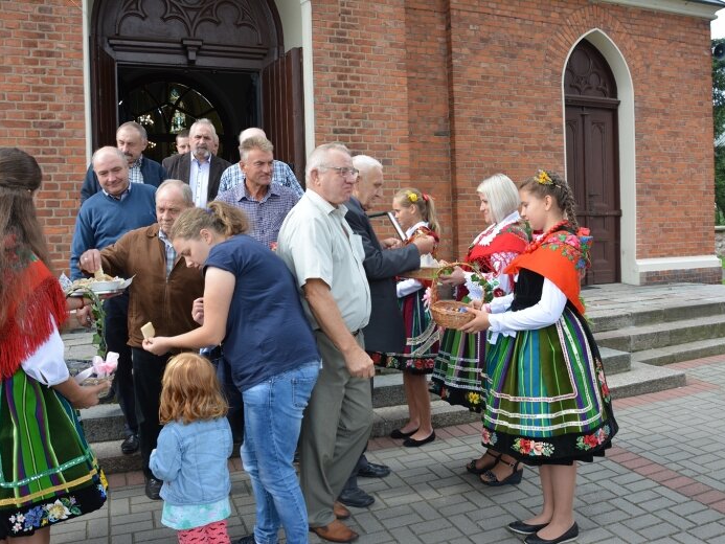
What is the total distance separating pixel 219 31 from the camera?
26.2 ft

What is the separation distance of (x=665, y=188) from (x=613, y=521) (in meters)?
8.32

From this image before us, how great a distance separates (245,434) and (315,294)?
738mm

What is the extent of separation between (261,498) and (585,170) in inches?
344

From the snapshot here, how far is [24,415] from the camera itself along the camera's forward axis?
2.68 meters

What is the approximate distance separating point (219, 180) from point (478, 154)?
437 centimetres

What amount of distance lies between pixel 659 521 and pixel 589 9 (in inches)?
329

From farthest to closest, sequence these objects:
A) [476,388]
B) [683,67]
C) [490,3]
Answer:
[683,67] → [490,3] → [476,388]

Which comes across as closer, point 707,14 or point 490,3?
point 490,3

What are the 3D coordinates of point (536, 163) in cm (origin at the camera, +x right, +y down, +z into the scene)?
(242, -151, 955)

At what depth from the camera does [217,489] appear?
9.96ft

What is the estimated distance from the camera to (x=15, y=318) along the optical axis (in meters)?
2.63

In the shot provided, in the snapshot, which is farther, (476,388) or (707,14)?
(707,14)

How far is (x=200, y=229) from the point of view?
3159 millimetres

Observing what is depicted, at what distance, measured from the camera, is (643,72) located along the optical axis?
1058cm

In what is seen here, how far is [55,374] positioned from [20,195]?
28.3 inches

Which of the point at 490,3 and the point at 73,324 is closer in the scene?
the point at 73,324

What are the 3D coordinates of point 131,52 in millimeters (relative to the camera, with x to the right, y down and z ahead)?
(-2572, -2439, 7708)

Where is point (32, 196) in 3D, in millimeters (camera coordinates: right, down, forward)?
(-1347, -310, 2837)

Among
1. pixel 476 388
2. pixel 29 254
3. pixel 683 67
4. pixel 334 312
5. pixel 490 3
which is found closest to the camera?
pixel 29 254

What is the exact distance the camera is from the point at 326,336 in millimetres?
3431

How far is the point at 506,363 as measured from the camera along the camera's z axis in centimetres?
357

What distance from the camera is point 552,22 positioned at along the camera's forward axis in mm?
9737
